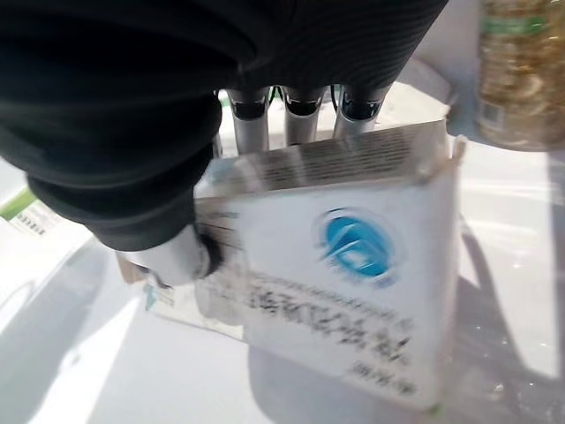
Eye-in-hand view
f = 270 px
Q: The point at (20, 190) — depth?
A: 10.5 in
